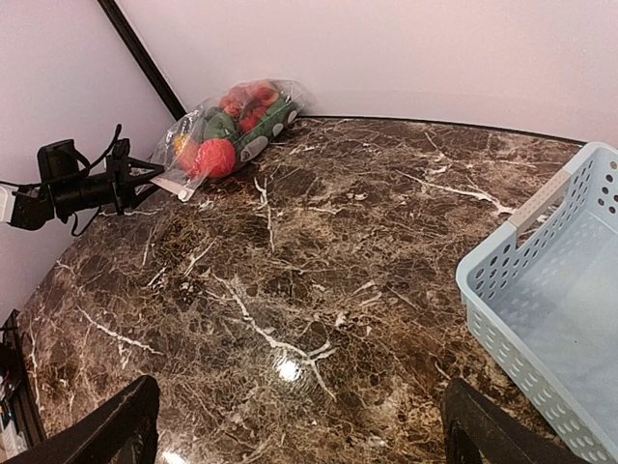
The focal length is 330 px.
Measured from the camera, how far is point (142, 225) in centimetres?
57.6

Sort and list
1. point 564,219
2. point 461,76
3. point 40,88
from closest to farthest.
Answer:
1. point 564,219
2. point 461,76
3. point 40,88

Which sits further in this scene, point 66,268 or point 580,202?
point 66,268

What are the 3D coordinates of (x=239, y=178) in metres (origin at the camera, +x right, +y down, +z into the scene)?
(-0.100, -0.090, 0.541)

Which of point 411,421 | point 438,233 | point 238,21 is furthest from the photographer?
point 238,21

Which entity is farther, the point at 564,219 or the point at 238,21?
the point at 238,21

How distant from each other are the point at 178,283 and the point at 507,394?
1.321ft

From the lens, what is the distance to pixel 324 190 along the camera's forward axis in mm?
436

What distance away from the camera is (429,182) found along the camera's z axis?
14.77 inches

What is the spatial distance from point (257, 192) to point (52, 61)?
0.66m

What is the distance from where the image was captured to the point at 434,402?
223 mm

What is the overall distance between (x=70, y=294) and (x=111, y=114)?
0.49 m

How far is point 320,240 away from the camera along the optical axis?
382mm

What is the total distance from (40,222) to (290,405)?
18.99 inches

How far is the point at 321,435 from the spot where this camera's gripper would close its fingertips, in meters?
0.19

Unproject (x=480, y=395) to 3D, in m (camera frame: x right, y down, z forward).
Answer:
(0.051, 0.046, 0.076)

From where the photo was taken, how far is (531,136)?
13.92 inches

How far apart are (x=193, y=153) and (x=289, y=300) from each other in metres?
0.34

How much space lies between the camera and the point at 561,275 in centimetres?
23.4

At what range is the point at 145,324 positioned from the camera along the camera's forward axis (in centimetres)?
40.1

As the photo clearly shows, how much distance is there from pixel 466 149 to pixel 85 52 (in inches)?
34.82

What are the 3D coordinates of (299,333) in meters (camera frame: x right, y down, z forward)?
(0.000, 0.097, 0.313)

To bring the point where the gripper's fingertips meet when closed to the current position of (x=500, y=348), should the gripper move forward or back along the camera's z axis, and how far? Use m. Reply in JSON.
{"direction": "forward", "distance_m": 0.098}

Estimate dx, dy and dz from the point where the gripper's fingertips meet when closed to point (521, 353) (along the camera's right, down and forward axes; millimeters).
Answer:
(125, 16, 56)

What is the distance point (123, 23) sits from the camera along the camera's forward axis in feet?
2.20

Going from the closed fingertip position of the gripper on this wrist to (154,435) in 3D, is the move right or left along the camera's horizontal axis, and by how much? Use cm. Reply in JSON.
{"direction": "left", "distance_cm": 4.7}
